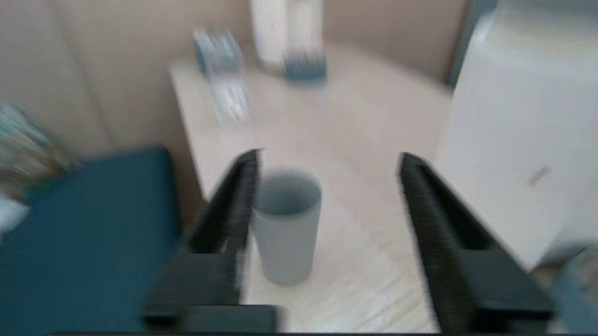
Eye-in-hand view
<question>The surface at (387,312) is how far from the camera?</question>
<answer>Around 33.3 cm.</answer>
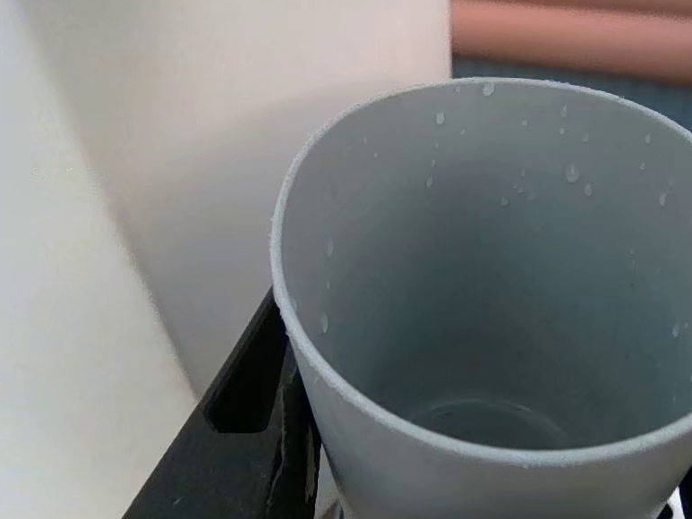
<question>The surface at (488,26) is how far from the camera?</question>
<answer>Around 100.5 cm.</answer>
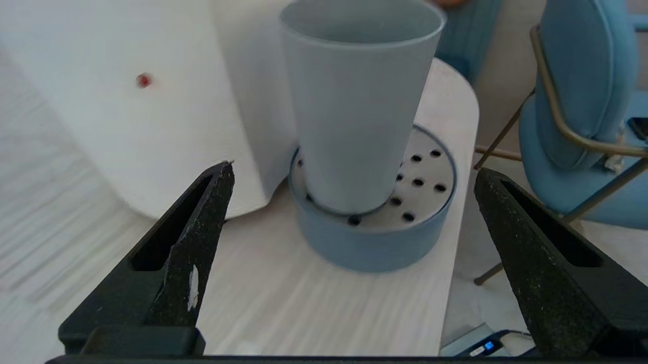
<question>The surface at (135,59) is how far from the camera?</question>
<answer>Around 17.0 cm.</answer>
